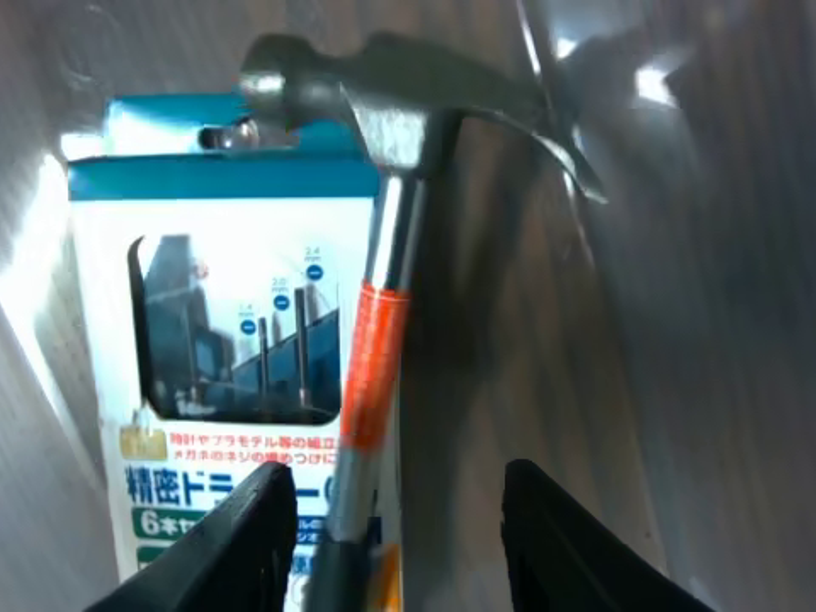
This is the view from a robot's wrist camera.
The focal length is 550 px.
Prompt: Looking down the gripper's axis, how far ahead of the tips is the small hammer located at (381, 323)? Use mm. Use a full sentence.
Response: The forward distance from the fingertips along the gripper's pointing direction to the small hammer located at (381, 323) is 30 mm.

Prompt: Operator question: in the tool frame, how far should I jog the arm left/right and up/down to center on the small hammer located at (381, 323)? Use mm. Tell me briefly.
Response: Shift 2 mm left and 20 mm up.

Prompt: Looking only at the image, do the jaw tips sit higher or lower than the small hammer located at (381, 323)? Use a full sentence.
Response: The jaw tips are lower in the image.

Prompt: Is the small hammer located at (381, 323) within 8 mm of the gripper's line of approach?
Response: no

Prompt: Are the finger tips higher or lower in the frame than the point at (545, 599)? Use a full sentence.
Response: The finger tips are higher in the frame.

